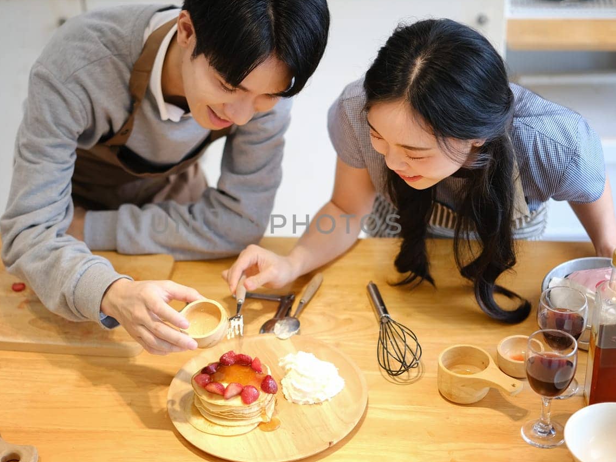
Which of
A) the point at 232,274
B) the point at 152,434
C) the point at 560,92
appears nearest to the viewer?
the point at 152,434

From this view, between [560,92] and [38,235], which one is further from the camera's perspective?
[560,92]

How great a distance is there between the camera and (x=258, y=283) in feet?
4.70

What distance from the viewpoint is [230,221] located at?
156 cm

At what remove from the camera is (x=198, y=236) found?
1549 mm

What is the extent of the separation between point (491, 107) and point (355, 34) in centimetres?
116

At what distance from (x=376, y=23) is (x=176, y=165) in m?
0.91

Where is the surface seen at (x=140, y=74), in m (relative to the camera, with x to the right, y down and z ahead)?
(-0.29, -0.27, 1.43)

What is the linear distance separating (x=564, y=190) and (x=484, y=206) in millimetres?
162

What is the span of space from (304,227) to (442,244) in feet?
4.36

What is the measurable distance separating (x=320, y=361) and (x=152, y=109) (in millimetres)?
545

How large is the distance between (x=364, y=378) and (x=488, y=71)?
1.61 ft

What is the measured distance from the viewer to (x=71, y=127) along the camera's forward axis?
1.39 meters

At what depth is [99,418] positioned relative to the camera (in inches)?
48.8

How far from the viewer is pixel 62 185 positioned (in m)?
1.41

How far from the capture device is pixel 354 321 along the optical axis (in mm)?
1421

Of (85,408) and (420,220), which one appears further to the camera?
(420,220)

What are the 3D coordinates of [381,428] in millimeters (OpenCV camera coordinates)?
(105, 283, 1216)

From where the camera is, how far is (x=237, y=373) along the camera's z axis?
1233 millimetres

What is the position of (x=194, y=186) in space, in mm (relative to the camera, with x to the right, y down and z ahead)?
(-262, -102, 1945)

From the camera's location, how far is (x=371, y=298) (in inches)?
57.5

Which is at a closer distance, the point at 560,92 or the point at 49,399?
the point at 49,399

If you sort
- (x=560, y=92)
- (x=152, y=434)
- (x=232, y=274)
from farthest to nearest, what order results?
(x=560, y=92)
(x=232, y=274)
(x=152, y=434)
